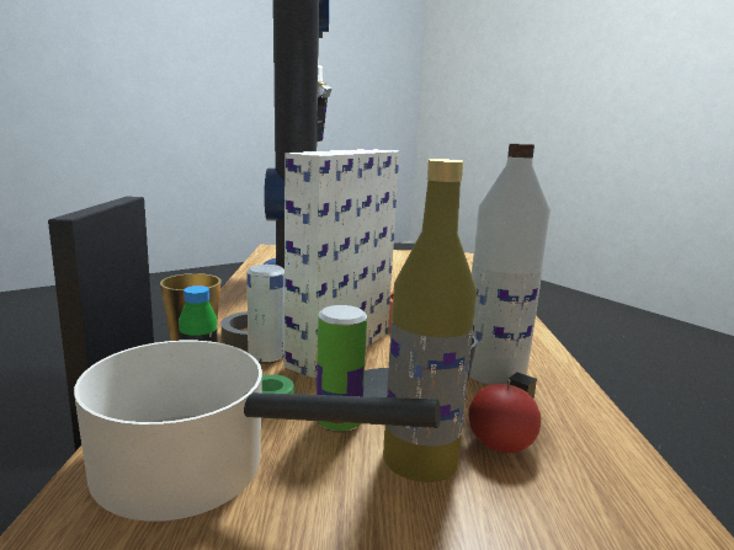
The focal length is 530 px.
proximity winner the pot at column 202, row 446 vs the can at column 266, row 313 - the pot
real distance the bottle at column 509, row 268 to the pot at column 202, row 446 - 16.7in
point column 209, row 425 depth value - 17.0in
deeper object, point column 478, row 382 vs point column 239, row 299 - point column 239, row 299
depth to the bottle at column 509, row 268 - 26.6in
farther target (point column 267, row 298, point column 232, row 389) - point column 267, row 298
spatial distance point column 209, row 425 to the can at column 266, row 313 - 11.5in
